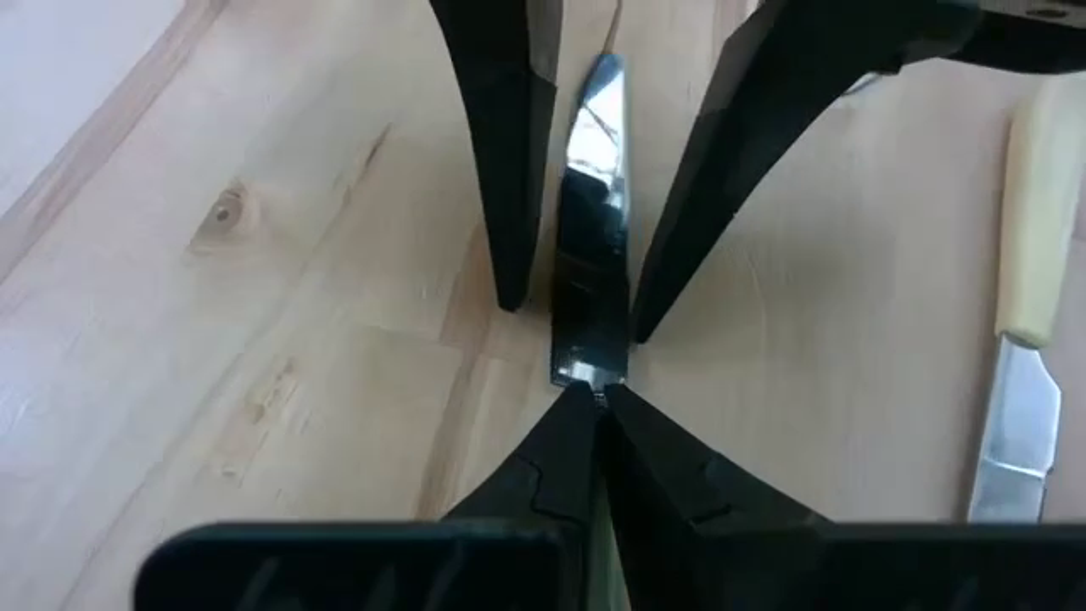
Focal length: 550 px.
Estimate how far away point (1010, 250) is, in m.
0.136
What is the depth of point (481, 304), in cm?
12.4
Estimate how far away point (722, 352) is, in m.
0.124
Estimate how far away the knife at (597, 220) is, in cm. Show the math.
Physical size ≈ 1.7 cm
Edge pixels: (559, 219), (627, 221)
Apparent size = sqrt((627 - 559)^2 + (221 - 219)^2) = 68 px
Depth = focal length * physical size / apparent size = 550 * 1.7 / 68 = 13.8 cm
